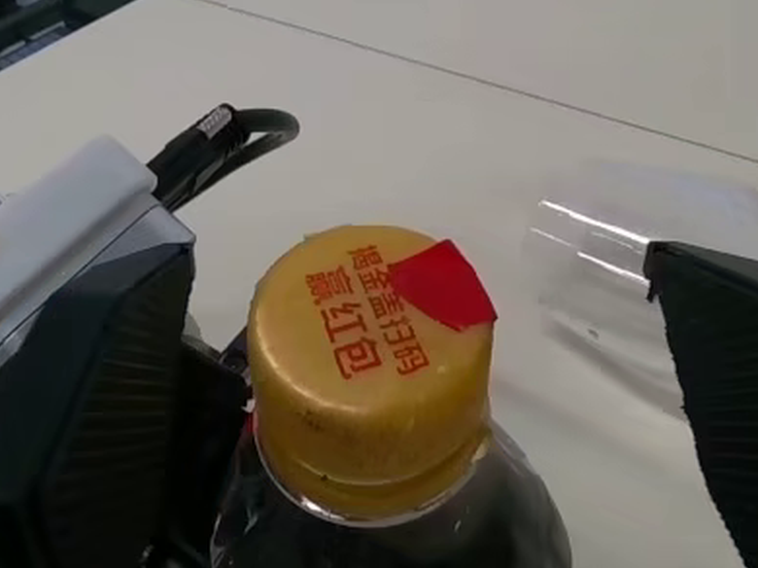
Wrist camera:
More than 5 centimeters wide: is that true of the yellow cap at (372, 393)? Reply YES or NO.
NO
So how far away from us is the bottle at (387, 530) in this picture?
9.7 centimeters
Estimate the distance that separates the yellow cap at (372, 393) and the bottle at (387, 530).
2.6 centimeters
